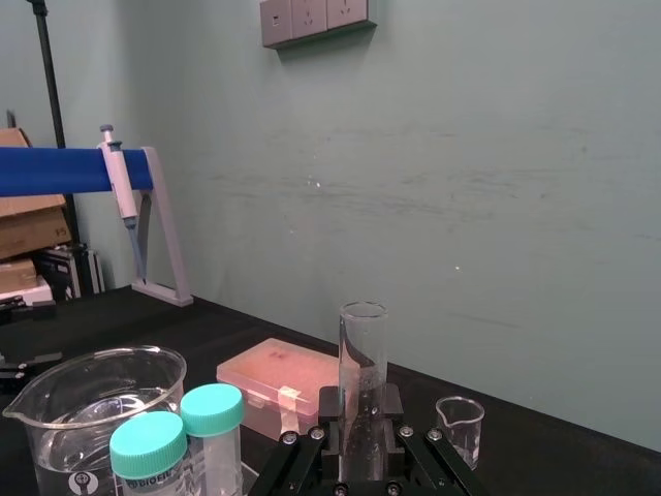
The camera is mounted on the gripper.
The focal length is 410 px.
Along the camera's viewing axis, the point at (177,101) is 113.6 centimetres out.
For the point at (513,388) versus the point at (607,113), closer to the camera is the point at (607,113).
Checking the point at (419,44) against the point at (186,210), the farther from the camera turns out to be the point at (186,210).
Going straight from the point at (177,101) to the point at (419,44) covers 73.8 centimetres.
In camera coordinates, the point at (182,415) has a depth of 22.1 centimetres.
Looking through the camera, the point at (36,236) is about 159.4 centimetres away.
